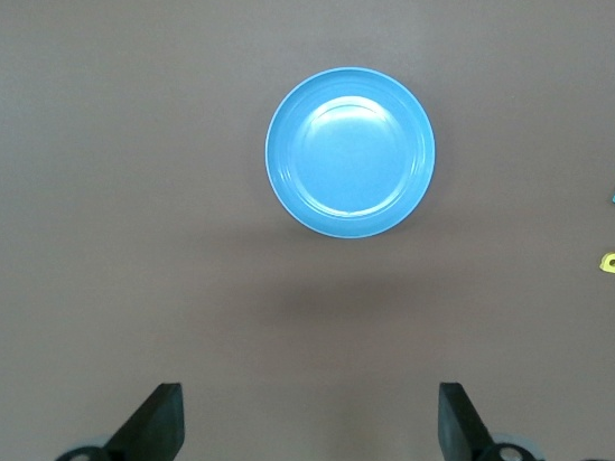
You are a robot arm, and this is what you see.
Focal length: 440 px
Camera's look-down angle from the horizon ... 76 deg
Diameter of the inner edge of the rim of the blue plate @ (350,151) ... 18.5 cm
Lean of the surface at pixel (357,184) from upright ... 88 deg
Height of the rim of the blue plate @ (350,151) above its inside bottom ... 1.8 cm
